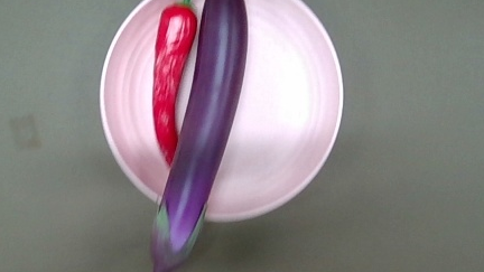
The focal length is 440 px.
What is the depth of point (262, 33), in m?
0.360
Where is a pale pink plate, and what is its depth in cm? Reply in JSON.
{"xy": [286, 124], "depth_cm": 37.8}
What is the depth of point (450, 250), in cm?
40.7
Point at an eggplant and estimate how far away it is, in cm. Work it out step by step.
Pixel: (219, 72)
Opposite edges: (181, 133), (227, 143)
Span in pixels = √((227 − 181)² + (143 − 133)²) = 47 px
Actual span ≈ 3.6 cm
Distance = focal length × actual span / span in pixels = 440 × 3.6 / 47 = 33.7 cm
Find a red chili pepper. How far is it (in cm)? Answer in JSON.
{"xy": [174, 38], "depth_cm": 33.9}
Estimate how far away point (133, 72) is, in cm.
36.2
